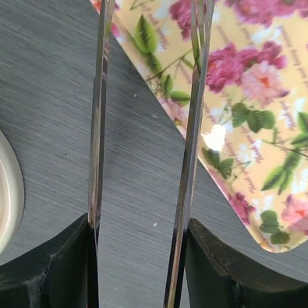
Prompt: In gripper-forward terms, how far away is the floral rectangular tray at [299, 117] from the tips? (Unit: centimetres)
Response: Roughly 11.5 centimetres.

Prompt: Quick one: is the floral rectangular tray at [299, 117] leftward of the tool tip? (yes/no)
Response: No.

